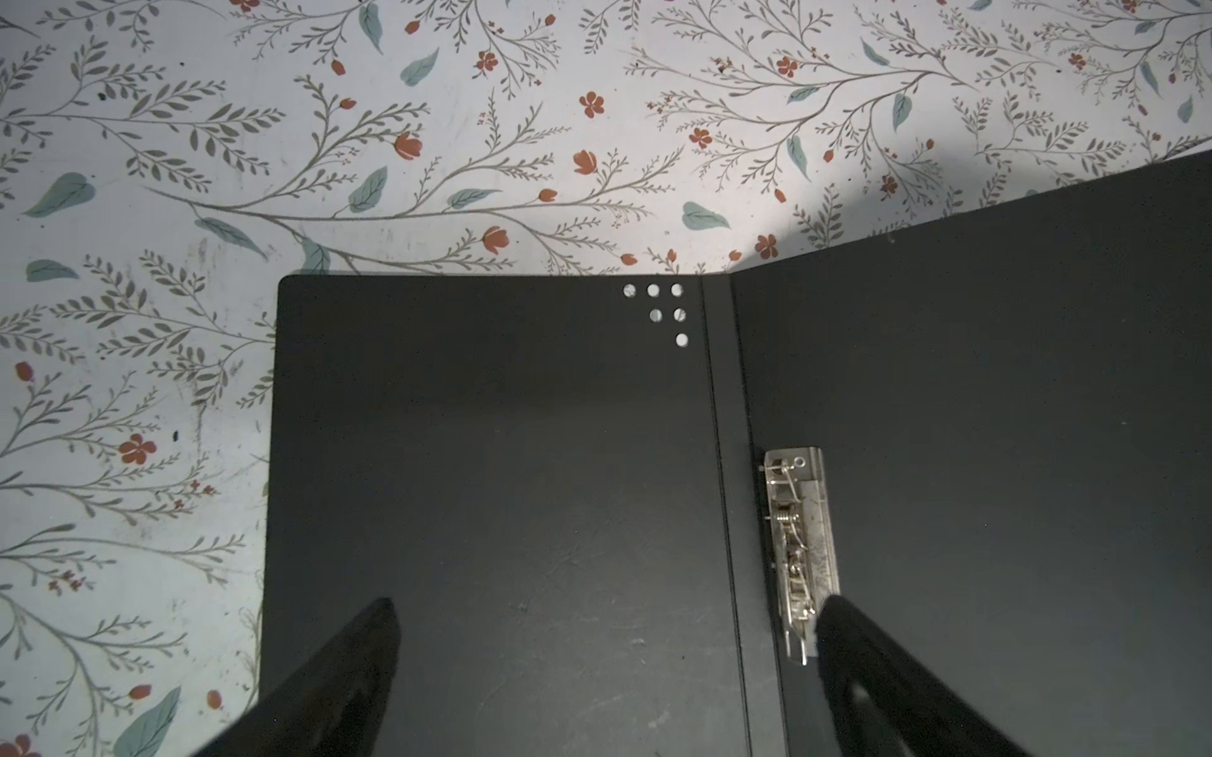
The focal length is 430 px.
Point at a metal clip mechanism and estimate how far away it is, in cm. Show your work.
Pixel: (802, 534)
Edge pixels: (774, 559), (833, 551)
Size in pixels = √((833 - 774)² + (559 - 551)²) = 60 px
Actual size ≈ 3.0 cm
Distance = focal length · actual size / size in pixels = 430 · 3.0 / 60 = 21.5 cm
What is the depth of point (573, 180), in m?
0.265
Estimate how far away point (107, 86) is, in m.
0.234
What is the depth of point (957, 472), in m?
0.200
